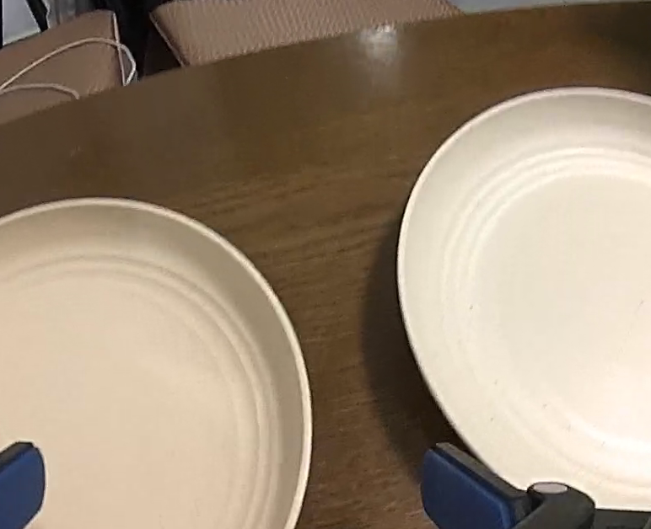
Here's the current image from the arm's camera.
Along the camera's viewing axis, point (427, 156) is 28.7 cm out.
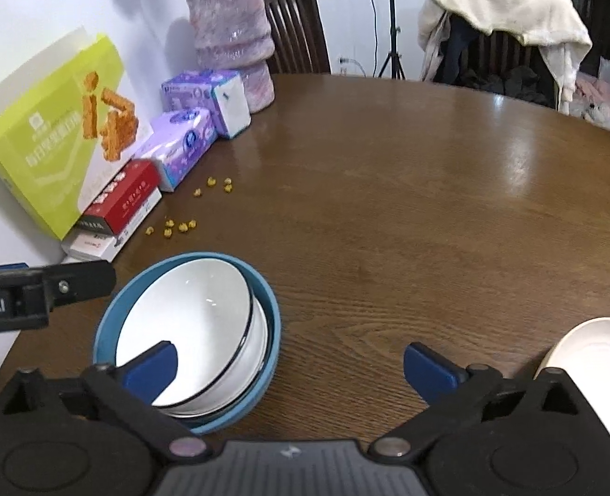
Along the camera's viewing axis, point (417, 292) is 32.1 cm out.
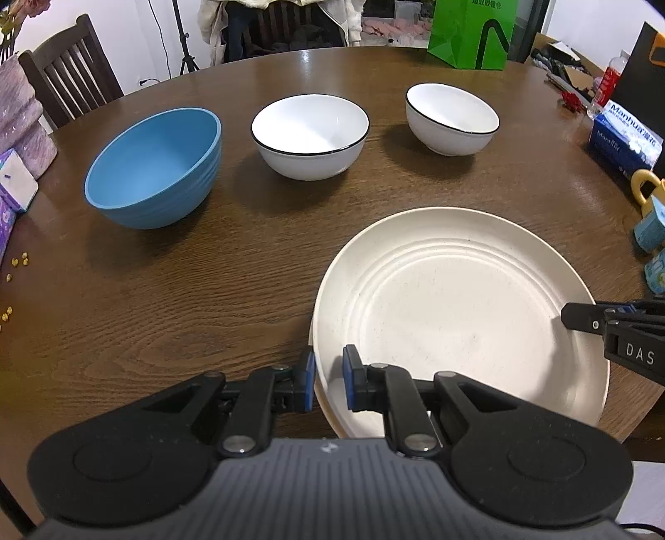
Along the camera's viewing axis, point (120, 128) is 40.4 cm out.
